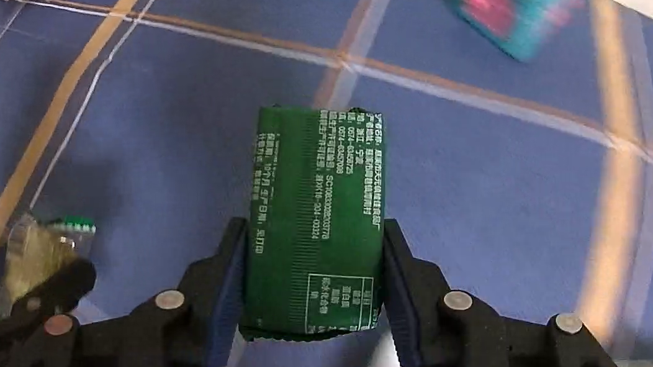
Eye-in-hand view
the green pack span across (millimetres): 39
